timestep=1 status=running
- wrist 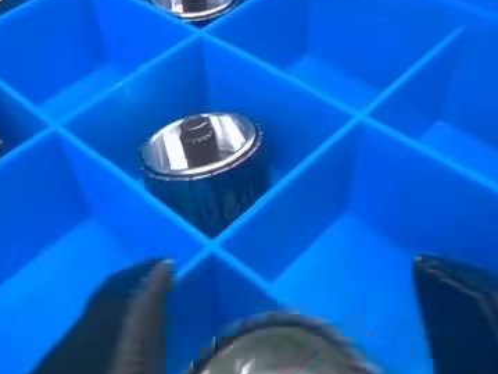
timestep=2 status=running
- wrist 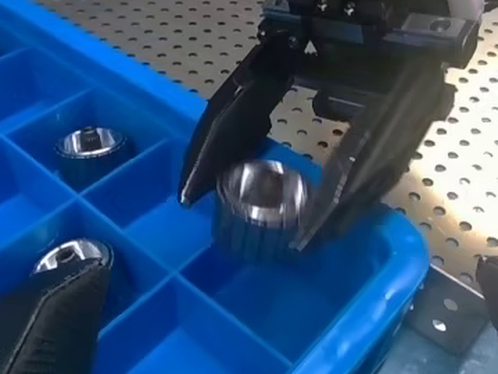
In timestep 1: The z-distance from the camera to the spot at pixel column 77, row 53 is 19.8cm.
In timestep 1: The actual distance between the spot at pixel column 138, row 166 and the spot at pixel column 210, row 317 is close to 6.0cm.
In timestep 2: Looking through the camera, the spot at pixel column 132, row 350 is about 19.9cm away.
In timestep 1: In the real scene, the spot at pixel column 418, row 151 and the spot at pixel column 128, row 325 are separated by 8.2cm, point to point.
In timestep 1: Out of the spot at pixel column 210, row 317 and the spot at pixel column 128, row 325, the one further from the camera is the spot at pixel column 210, row 317.
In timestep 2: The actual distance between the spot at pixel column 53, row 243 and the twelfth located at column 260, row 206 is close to 9.3cm.
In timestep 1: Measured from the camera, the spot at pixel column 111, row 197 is 14.1cm away.
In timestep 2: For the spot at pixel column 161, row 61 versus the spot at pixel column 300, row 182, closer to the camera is the spot at pixel column 300, row 182.
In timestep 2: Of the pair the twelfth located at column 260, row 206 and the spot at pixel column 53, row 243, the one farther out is the spot at pixel column 53, row 243.
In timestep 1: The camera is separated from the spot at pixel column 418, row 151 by 13.1cm.
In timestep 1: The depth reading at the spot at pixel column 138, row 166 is 16.6cm.
